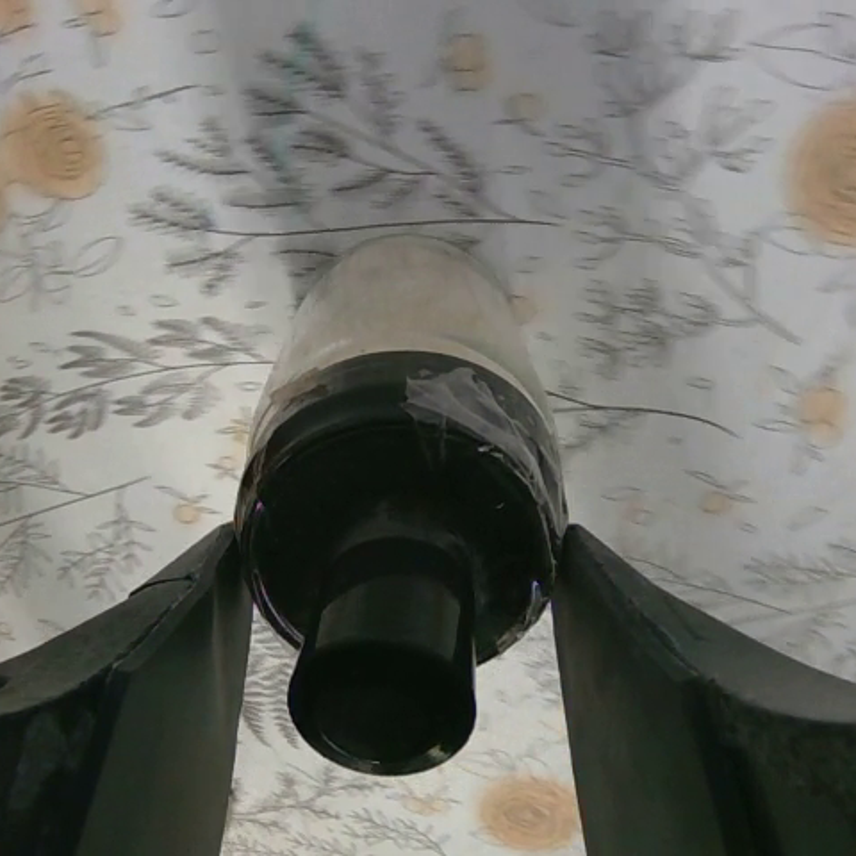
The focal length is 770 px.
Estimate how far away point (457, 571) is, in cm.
10.9
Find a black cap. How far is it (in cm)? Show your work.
Position in the image: (382, 678)
Edges: (378, 537), (382, 774)
Apparent size = sqrt((382 - 378)^2 + (774 - 537)^2) = 237 px
Physical size ≈ 3.2 cm
Distance from the camera = focal length * physical size / apparent size = 770 * 3.2 / 237 = 10.4 cm
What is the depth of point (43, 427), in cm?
26.4
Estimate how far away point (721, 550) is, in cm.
25.2
